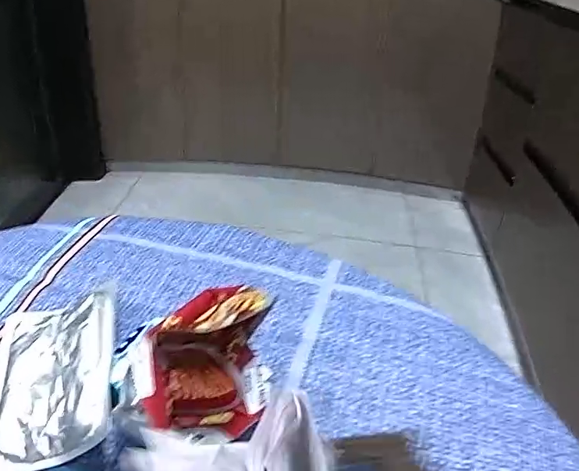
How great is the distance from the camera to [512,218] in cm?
112.6

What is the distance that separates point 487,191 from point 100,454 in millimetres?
1358

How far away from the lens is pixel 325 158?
1.553 meters

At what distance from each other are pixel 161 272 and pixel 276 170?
4.423 ft

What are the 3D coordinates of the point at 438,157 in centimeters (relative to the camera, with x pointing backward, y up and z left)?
(-150.1, 26.8, -47.9)

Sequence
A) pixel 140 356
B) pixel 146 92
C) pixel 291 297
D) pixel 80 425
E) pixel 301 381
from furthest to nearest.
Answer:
1. pixel 146 92
2. pixel 291 297
3. pixel 301 381
4. pixel 80 425
5. pixel 140 356

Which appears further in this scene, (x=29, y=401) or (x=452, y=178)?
(x=452, y=178)

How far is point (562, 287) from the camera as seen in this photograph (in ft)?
2.727

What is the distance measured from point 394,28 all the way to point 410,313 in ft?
4.137

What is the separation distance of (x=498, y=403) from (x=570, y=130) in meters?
0.853

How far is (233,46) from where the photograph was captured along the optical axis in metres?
1.372

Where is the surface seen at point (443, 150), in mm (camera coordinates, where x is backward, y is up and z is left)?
(-1484, 289, -492)

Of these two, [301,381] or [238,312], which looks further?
[301,381]

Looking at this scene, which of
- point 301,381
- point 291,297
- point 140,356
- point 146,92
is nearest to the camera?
point 140,356

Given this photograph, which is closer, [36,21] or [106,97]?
[36,21]

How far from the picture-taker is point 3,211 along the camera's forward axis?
122.4 cm

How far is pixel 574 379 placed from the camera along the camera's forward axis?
724 mm

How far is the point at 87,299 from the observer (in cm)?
22.2

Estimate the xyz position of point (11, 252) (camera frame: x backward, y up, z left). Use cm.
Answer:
(-27.6, -0.3, 17.9)

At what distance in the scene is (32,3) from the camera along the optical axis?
1193 mm

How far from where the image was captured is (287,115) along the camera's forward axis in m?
1.484

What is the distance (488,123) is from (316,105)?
1.714 ft

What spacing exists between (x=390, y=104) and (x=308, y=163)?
0.333 m
